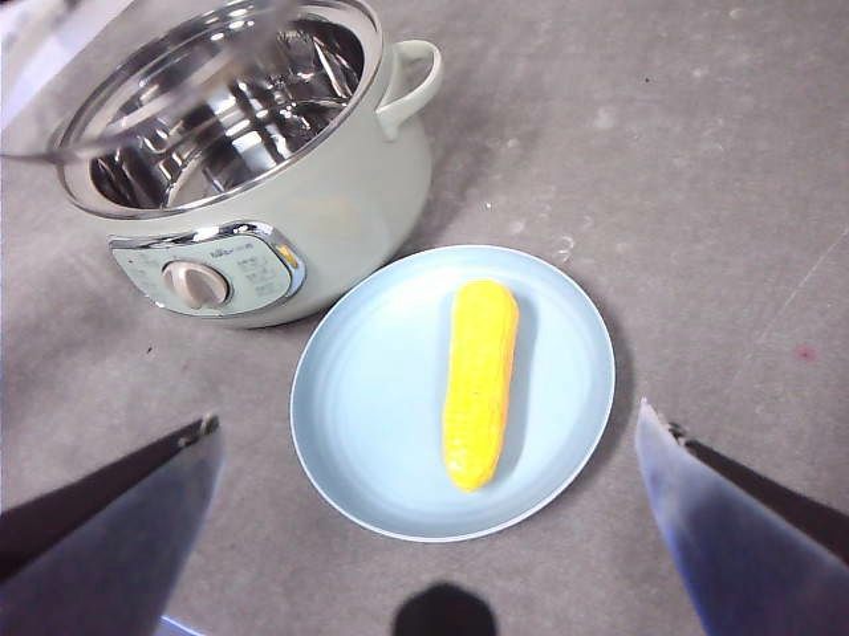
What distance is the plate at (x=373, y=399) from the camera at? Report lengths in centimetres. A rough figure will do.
39 cm.

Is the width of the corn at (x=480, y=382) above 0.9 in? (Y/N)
Y.

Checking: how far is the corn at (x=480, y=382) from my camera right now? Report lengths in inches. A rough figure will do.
13 in.

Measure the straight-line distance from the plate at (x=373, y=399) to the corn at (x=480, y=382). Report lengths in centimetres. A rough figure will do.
9 cm.

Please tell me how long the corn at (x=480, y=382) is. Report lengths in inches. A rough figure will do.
5 in.

